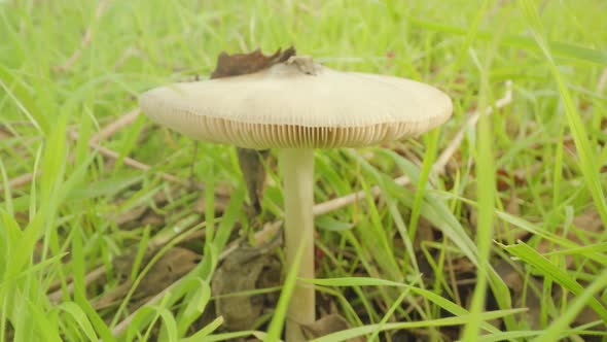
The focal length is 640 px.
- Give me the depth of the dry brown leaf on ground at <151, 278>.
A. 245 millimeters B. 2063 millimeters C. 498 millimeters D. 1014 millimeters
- A
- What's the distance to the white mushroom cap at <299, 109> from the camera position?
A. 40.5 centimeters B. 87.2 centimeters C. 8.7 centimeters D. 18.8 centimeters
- D
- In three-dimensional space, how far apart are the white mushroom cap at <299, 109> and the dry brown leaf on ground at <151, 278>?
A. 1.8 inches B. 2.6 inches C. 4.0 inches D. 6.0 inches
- C
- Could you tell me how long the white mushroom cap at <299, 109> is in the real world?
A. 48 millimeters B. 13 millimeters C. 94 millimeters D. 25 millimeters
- C
